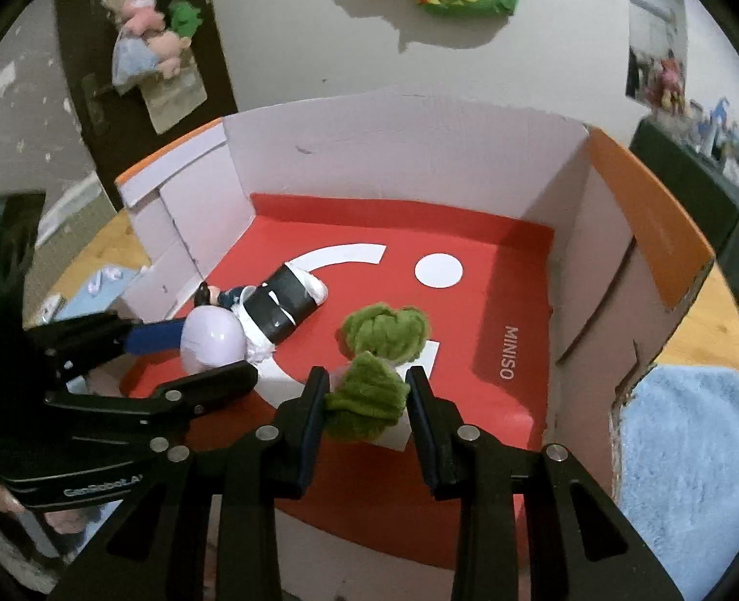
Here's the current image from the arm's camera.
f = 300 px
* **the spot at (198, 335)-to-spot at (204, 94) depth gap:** 85.0 centimeters
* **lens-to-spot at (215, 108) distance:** 109.2 centimeters
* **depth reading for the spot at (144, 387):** 15.3 centimeters
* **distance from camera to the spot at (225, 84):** 107.9 centimeters
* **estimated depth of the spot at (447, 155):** 17.4 centimeters
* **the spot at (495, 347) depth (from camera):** 15.3 centimeters
